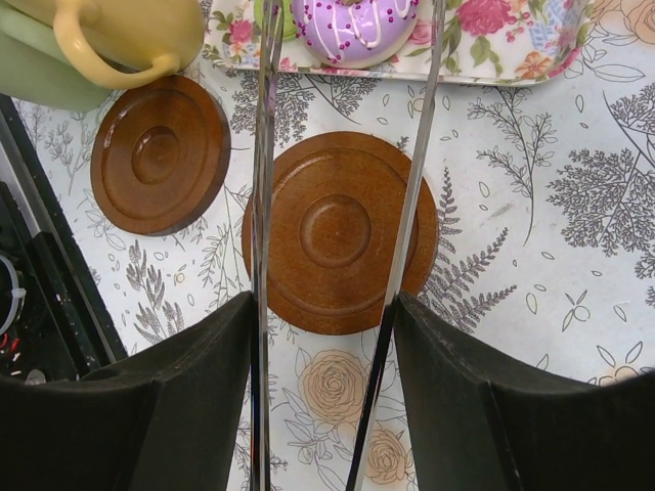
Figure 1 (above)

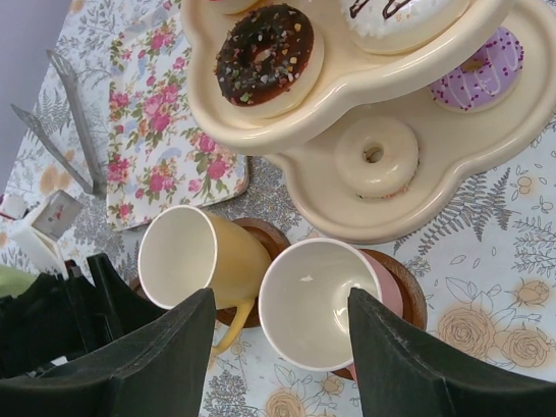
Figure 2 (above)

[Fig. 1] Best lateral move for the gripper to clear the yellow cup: right.
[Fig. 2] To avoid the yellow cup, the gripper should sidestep right.
